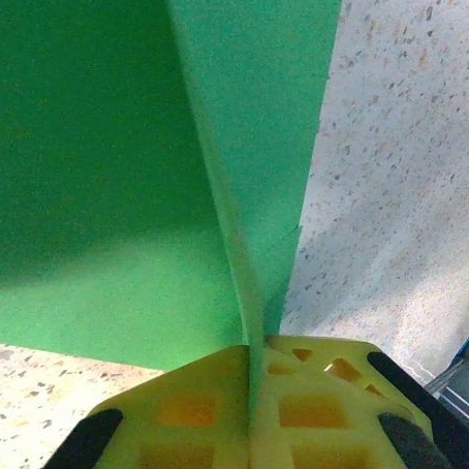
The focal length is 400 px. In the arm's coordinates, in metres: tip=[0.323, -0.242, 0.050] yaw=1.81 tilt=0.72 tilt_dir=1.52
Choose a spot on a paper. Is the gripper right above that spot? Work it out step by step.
Paper: pixel (88, 159)
Going straight down, the gripper lands at: (176, 291)
Gap right in the image: about -0.013 m
Gap up in the image: about 0.044 m
Image right, in the arm's axes = (cos(yaw), sin(yaw)) = (cos(1.81), sin(1.81)) = (-0.237, 0.972)
Image up, in the arm's axes = (-sin(yaw), cos(yaw)) = (-0.972, -0.237)
Move = gap right * image right + gap up * image up = -0.013 * (-0.237, 0.972) + 0.044 * (-0.972, -0.237) = (-0.040, -0.023) m
New position = tip + move = (0.323, -0.242) + (-0.040, -0.023) = (0.283, -0.265) m
Distance to move = sqrt((-0.040)^2 + (-0.023)^2) = 0.046 m
Lined up (within 0.02 m)? 0.046 >= 0.02, so no
